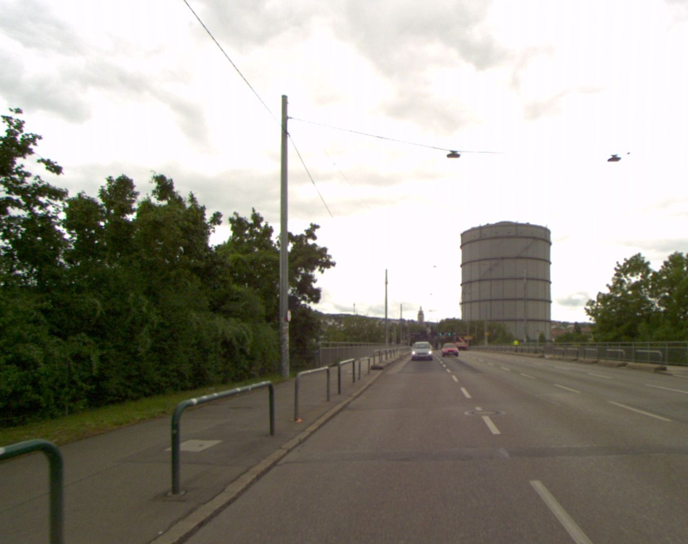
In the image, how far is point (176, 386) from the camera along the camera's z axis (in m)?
12.9

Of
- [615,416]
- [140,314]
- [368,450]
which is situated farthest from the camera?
[140,314]

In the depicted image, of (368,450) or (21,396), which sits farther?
(21,396)

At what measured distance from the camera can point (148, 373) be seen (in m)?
12.3

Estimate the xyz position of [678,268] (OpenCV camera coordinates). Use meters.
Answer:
(24.47, -0.37, 32.87)

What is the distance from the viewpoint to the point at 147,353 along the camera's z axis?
1212cm

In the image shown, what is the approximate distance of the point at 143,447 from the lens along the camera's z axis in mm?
7522

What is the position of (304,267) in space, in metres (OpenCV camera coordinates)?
(-1.54, -0.09, 23.07)

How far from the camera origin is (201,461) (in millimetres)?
6691

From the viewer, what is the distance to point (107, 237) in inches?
474

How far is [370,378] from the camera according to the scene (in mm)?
19464

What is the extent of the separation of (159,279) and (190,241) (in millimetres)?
2834

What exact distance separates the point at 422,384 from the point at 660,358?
1774 centimetres

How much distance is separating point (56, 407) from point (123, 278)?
2.98 metres

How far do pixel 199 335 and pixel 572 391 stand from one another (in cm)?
1137

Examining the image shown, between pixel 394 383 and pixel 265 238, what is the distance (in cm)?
1052

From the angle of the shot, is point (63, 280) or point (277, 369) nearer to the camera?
point (63, 280)

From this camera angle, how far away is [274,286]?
22623mm

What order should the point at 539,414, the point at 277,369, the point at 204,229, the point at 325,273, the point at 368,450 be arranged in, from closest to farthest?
the point at 368,450
the point at 539,414
the point at 204,229
the point at 277,369
the point at 325,273

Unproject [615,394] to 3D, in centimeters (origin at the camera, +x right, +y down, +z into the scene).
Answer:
(823, 362, 1335)

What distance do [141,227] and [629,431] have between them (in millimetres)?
12422

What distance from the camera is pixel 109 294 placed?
10924mm

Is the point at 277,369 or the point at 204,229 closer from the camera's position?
the point at 204,229
